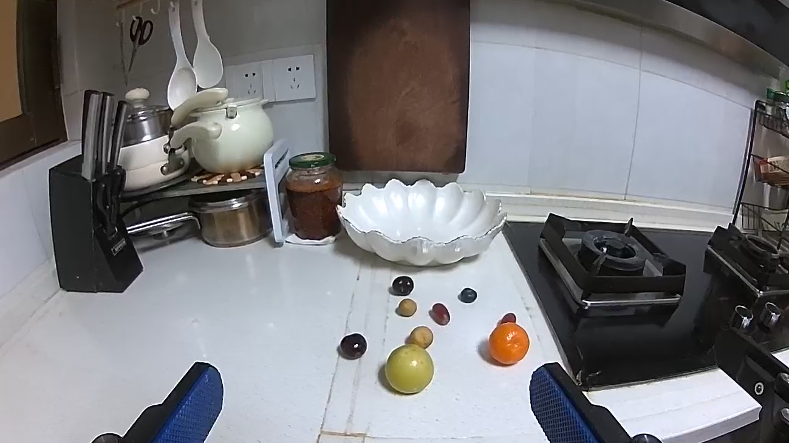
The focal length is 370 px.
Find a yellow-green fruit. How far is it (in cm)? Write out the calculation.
Position in the image: (409, 371)
Edges: (387, 380), (430, 358)
Size in the image = √((430 − 387)² + (380 − 358)²) = 48 px
Actual size ≈ 4.6 cm
Depth = focal length × actual size ÷ size in the image = 370 × 4.6 ÷ 48 = 35.5 cm
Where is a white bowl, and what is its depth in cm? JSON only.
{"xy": [422, 223], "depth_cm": 70.0}
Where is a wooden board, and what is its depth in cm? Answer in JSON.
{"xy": [398, 50], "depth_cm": 60.6}
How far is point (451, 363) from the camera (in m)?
0.39
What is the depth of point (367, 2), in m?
0.56
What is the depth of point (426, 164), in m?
0.70
